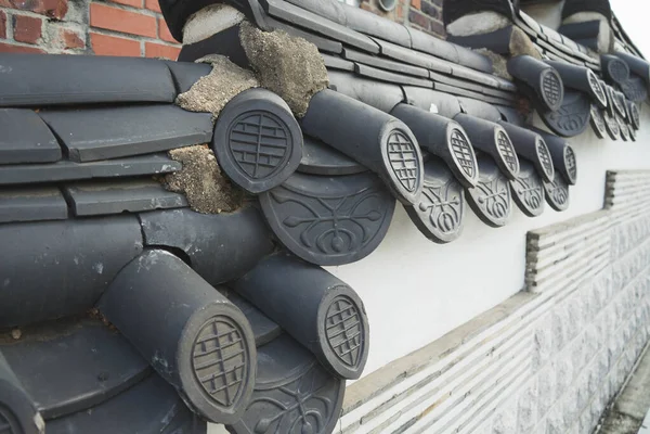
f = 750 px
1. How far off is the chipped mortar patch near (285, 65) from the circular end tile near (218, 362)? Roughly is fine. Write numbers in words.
fifty-eight centimetres
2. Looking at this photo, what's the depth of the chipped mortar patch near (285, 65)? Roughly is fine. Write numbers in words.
one hundred thirty-seven centimetres
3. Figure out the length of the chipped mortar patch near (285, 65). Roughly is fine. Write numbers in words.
nineteen centimetres
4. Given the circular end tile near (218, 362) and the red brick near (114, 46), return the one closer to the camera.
the circular end tile
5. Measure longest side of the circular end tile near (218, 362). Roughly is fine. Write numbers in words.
seventeen centimetres
